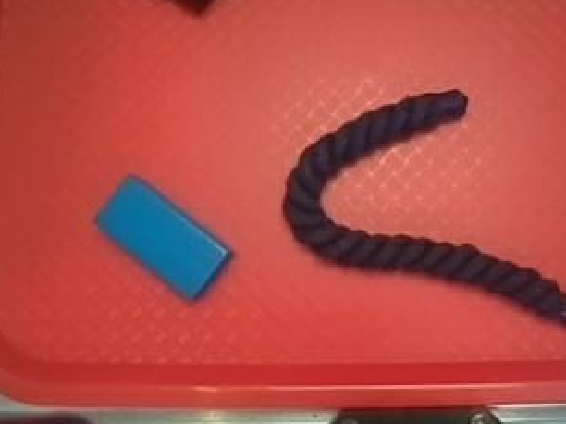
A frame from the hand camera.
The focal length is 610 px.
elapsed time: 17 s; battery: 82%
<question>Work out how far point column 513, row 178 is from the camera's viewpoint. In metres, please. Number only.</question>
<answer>0.285</answer>
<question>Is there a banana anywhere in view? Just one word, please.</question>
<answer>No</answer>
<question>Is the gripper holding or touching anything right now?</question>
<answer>No, the gripper doesn't appear to be holding or touching anything.</answer>
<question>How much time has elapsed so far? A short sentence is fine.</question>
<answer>The elapsed time is 17 s.</answer>
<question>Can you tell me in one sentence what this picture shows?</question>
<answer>A blue rectangular block and a dark twisted rope lie on a red textured tray.</answer>
